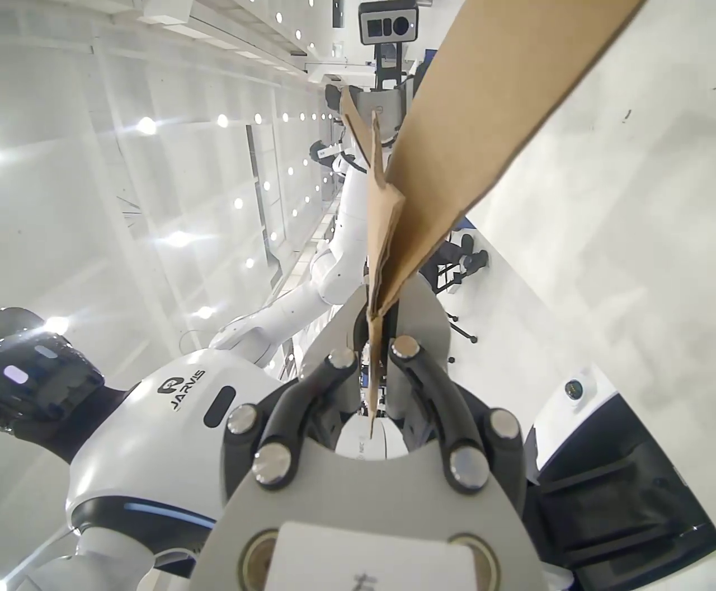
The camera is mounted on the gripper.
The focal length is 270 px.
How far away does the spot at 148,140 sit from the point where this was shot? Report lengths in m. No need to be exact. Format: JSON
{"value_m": 3.61}

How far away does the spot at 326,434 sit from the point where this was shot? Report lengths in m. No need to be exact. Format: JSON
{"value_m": 0.08}

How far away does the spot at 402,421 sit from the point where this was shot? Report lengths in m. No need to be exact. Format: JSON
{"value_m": 0.09}

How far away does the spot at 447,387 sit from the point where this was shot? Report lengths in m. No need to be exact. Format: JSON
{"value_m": 0.08}

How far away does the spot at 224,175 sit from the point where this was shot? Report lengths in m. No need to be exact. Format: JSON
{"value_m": 4.97}

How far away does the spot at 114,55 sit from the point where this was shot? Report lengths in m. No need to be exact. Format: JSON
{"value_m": 3.06}

